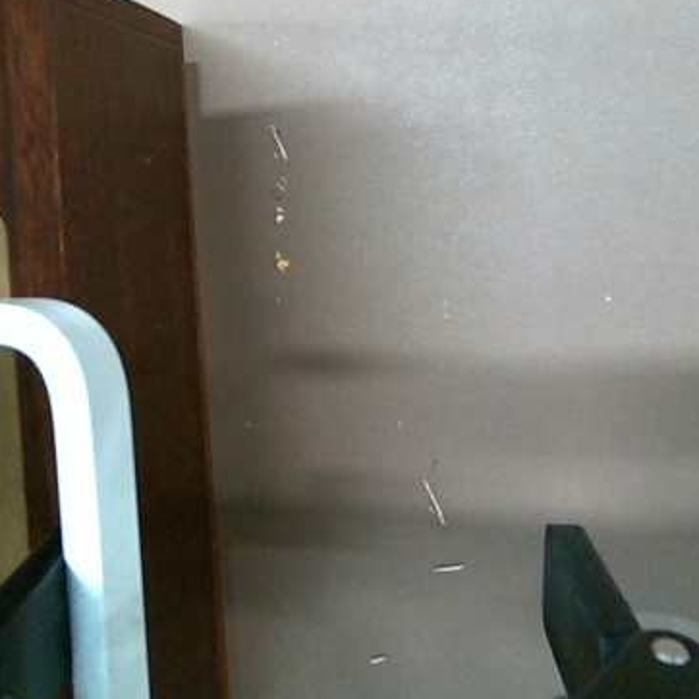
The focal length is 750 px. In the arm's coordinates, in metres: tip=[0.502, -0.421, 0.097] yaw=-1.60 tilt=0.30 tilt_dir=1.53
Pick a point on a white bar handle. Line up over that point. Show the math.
White bar handle: at (68, 346)
Spot straight below the gripper: (432, 408)
Gap right in the image ≈ -0.031 m
Gap up in the image ≈ 0.050 m
Image right, in the arm's axes = (cos(yaw), sin(yaw)) = (cos(-1.60), sin(-1.60)) = (-0.029, -1.000)
Image up, in the arm's axes = (-sin(yaw), cos(yaw)) = (1.000, -0.029)
Move = gap right × image right + gap up × image up = -0.031 × (-0.029, -1.000) + 0.050 × (1.000, -0.029) = (0.051, 0.030) m
New position = tip + move = (0.502, -0.421) + (0.051, 0.030) = (0.553, -0.391) m
Distance to move = √(0.051² + 0.030²) = 0.059 m
Lined up to begin with (within 0.02 m)? 0.059 ≥ 0.02, so no
